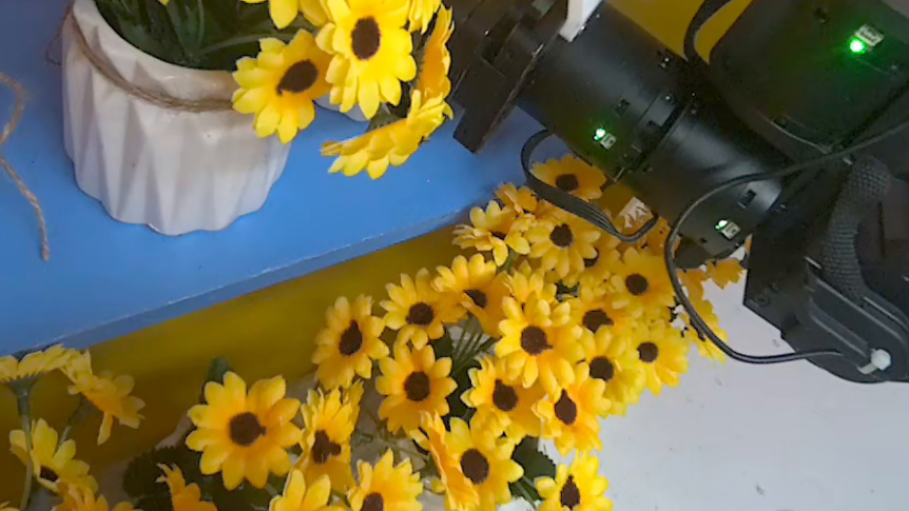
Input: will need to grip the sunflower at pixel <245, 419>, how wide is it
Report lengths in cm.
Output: 3.6cm
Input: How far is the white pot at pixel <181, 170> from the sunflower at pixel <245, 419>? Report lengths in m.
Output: 0.085m
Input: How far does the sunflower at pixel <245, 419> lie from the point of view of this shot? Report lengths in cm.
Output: 24.5cm
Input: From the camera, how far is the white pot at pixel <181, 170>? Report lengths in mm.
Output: 255mm
